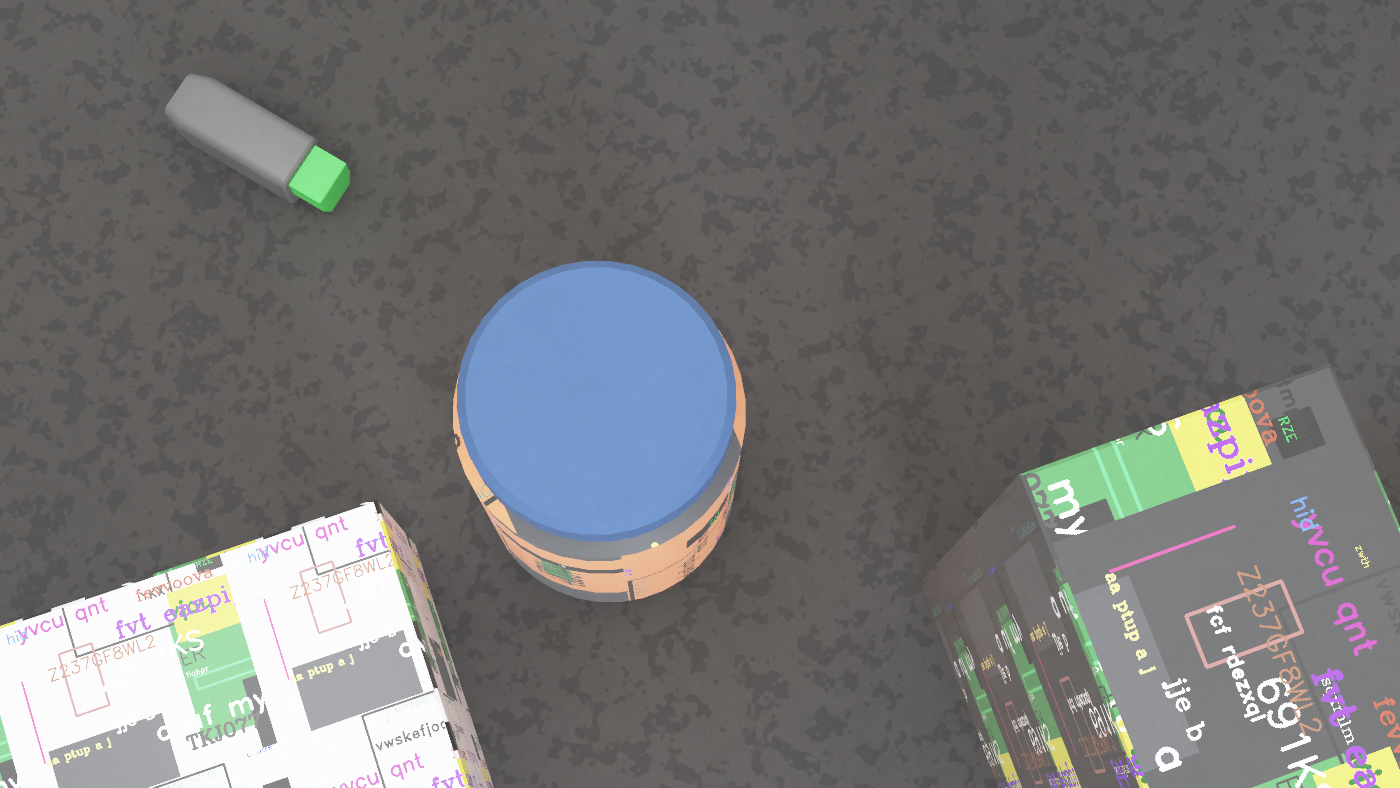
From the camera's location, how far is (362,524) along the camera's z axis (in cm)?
49.3

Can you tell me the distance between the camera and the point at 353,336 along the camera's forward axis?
1.909ft

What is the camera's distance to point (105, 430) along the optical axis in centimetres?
57.6

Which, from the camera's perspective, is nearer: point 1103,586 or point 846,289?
point 1103,586

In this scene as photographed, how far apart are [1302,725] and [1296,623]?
1.8 cm

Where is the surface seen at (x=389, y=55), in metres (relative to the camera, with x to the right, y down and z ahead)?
(-0.085, -0.092, 0.598)

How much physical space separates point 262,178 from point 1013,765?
0.803ft

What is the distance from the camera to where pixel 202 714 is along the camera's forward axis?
484mm

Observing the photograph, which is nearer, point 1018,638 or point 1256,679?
point 1256,679

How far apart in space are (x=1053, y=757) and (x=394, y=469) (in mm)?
197

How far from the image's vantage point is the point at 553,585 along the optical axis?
1.812ft

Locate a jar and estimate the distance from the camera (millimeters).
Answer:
(601, 428), 462 millimeters

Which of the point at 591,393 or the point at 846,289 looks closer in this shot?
the point at 591,393

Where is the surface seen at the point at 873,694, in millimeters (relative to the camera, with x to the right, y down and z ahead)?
(45, 77, 564)

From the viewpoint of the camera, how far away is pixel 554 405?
0.463 metres

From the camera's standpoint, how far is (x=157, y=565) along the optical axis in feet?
1.866

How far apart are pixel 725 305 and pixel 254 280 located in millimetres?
126

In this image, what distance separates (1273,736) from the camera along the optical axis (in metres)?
0.395
